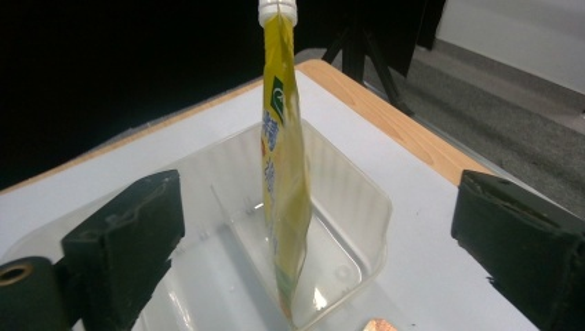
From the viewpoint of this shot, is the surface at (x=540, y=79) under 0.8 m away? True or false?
False
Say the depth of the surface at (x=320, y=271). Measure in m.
The camera is 0.261 m from the surface at (x=320, y=271).
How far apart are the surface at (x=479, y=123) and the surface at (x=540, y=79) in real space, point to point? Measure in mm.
About 364 mm, straight-line.
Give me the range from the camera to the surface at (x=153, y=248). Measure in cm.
The camera is 7.3 cm from the surface at (x=153, y=248).
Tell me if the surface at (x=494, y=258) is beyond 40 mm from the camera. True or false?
True
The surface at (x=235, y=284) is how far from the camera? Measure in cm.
It's roughly 25.9 cm from the lens.
